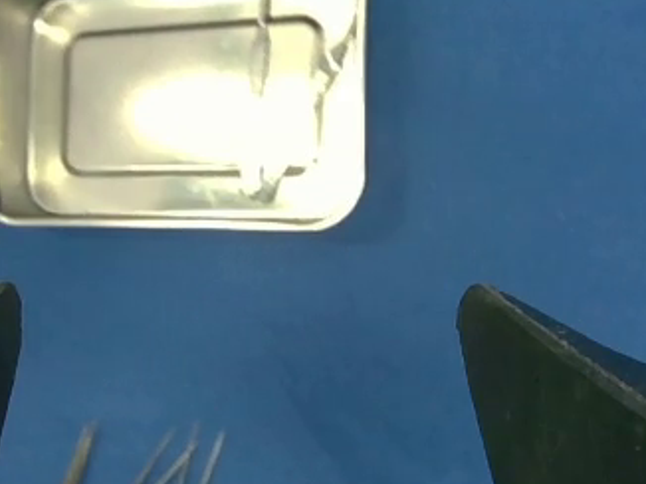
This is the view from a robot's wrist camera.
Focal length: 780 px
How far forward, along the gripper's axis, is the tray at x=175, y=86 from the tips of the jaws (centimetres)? 28.7
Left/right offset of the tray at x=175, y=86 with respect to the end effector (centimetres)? 4.3 to the left
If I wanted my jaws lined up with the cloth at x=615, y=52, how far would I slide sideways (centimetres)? 19.3 to the right
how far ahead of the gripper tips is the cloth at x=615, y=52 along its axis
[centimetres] 23.8
